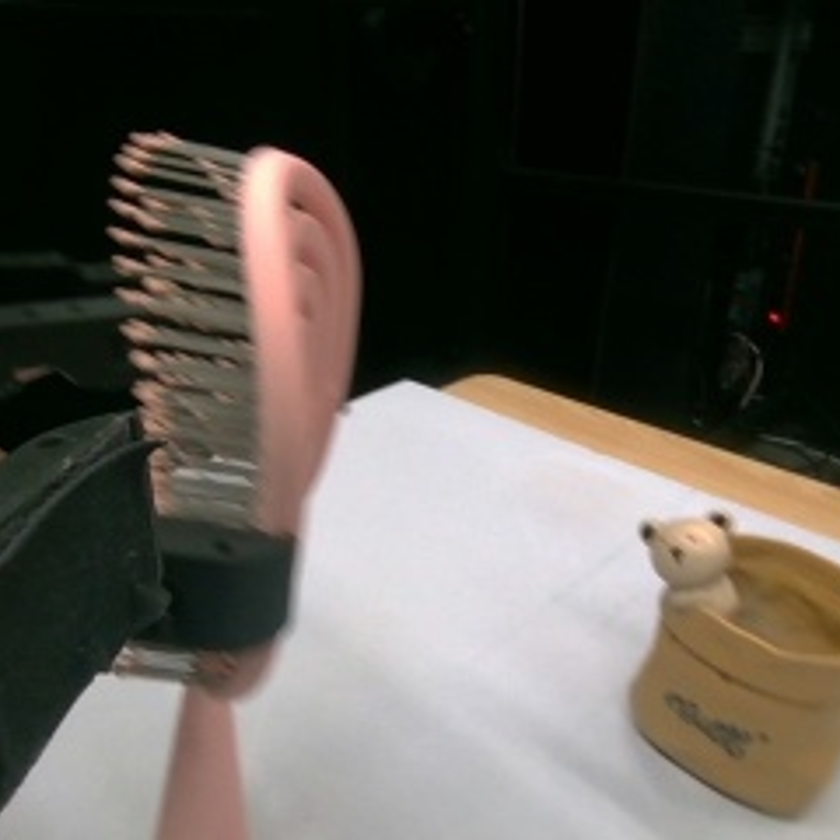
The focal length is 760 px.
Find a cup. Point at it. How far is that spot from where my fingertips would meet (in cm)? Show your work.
Where the fingertips would meet: at (513, 477), depth ≈ 11.2 cm
Cup: at (761, 691), depth ≈ 26.0 cm
Forward = object depth − fingertip depth = 26.0 − 11.2 = 14.8 cm
Right of the fingertips ≈ 9.7 cm
Down from the fingertips ≈ 8.5 cm
Straight-line distance = √(forward² + right² + down²) = √(14.8² + 9.7² + 8.5²) = 19.6 cm
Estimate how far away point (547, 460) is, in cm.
52.5
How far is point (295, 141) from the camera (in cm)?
127.8
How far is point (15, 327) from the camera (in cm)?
17.4
